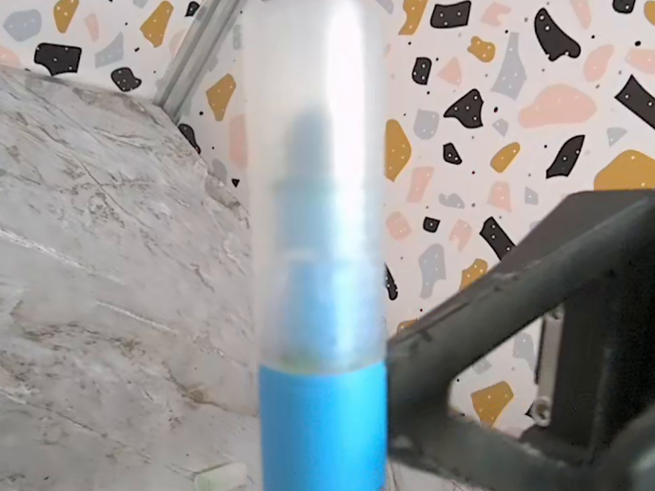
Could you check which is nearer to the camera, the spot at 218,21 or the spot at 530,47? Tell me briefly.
It's the spot at 530,47.

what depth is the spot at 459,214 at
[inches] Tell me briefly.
Estimated at 28.8 inches.

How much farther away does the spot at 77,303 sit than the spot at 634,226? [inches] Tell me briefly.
By about 13.4 inches.

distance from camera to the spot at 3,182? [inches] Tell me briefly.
Estimated at 20.5 inches.

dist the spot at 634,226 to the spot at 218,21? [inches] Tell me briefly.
Around 31.1 inches.

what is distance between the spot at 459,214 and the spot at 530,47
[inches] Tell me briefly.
6.9 inches

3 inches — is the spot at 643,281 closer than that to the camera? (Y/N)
N

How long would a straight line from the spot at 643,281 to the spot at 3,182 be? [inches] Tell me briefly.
Looks like 19.9 inches.

